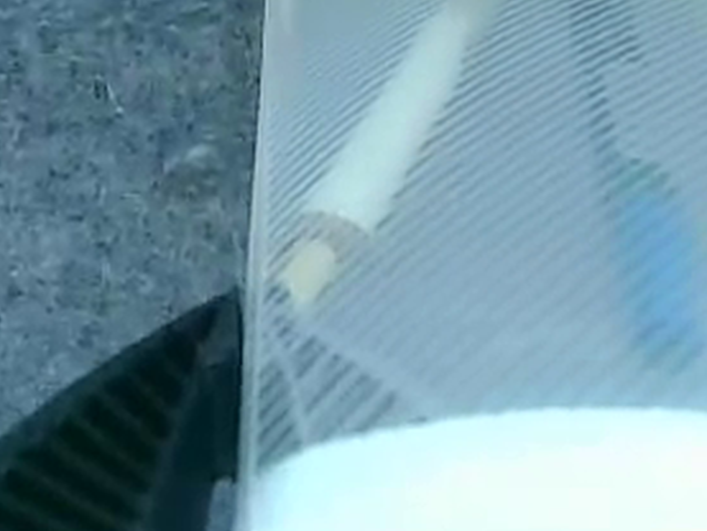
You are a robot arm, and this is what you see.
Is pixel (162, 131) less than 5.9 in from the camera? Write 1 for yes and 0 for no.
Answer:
0
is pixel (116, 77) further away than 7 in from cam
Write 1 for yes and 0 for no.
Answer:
1
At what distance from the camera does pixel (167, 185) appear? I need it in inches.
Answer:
10.5 in
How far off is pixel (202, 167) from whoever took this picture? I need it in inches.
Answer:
10.5 in
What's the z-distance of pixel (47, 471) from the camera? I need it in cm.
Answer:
10.7 cm
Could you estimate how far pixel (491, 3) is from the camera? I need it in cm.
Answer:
23.8 cm
